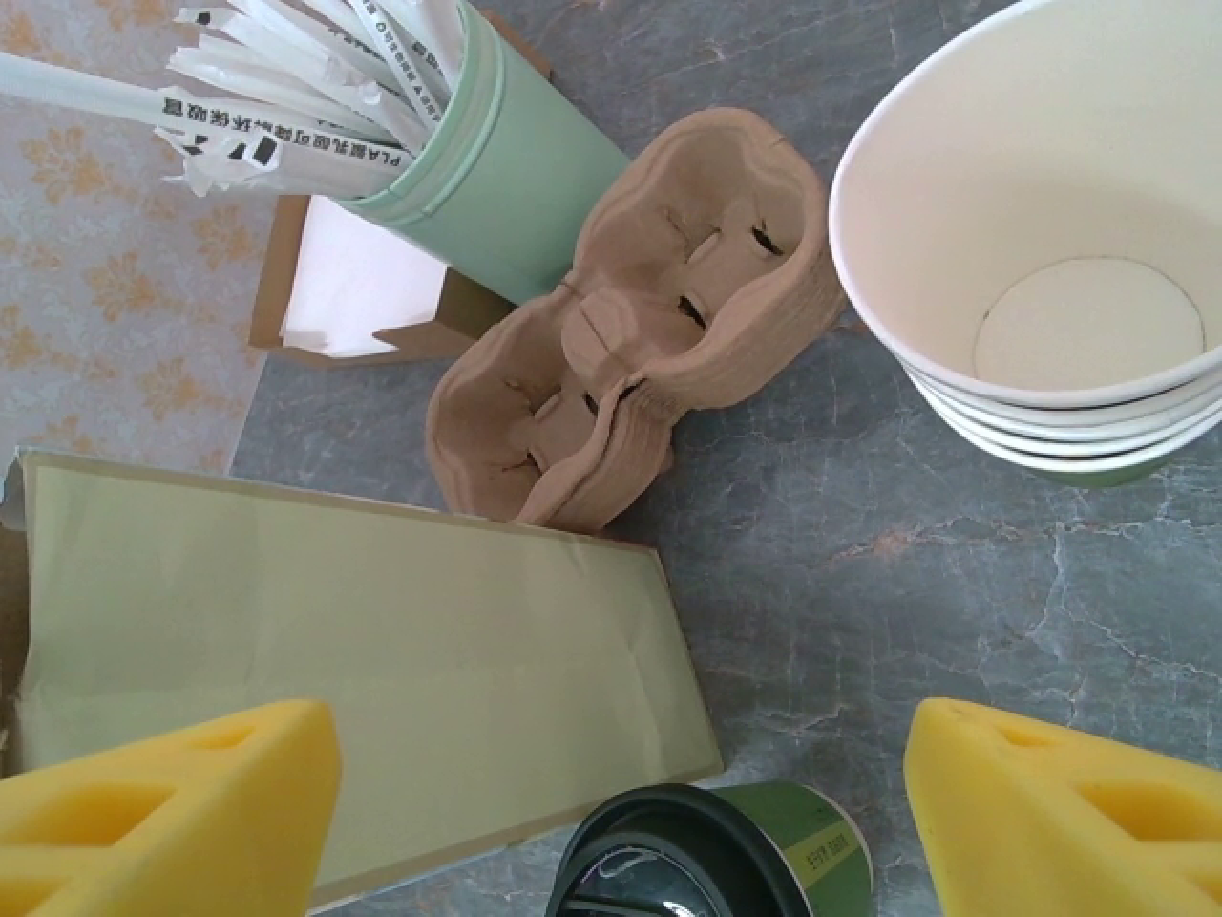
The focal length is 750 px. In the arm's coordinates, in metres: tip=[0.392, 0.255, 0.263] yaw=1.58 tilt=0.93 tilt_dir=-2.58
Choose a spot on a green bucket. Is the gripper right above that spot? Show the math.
Green bucket: at (499, 195)
Spot straight below the gripper: (981, 696)
Offset right in the picture ≈ -0.149 m
Offset up in the picture ≈ 0.212 m
Picture right, in the arm's axes = (cos(yaw), sin(yaw)) = (cos(1.58), sin(1.58)) = (-0.009, 1.000)
Picture up, in the arm's axes = (-sin(yaw), cos(yaw)) = (-1.000, -0.009)
Move = offset right × picture right + offset up × picture up = -0.149 × (-0.009, 1.000) + 0.212 × (-1.000, -0.009) = (-0.211, -0.151) m
Target = tip + move = (0.392, 0.255) + (-0.211, -0.151) = (0.181, 0.104) m
Length of the move = √((-0.211)² + (-0.151)²) = 0.259 m
Lined up (within 0.02 m)? 0.259 ≥ 0.02, so no
